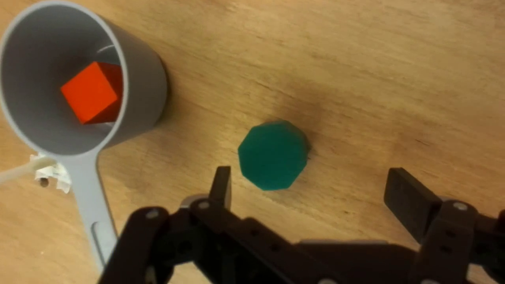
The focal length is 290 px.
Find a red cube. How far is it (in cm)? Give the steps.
Position in the image: (90, 93)
Endpoints: (90, 63), (93, 123)
Size in the image = sqrt((93 - 90)^2 + (123 - 63)^2) = 60 px
Actual size: about 3.7 cm
Depth = focal length * actual size / size in the image = 290 * 3.7 / 60 = 17.9 cm
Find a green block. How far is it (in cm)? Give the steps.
Position in the image: (272, 155)
Endpoints: (246, 136), (300, 172)
Size in the image = sqrt((300 - 246)^2 + (172 - 136)^2) = 65 px
Actual size: about 3.7 cm
Depth = focal length * actual size / size in the image = 290 * 3.7 / 65 = 16.5 cm
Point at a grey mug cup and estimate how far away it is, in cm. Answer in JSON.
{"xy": [146, 83], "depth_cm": 17.2}
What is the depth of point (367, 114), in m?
0.184
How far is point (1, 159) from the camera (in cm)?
25.0
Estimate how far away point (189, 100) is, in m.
0.208
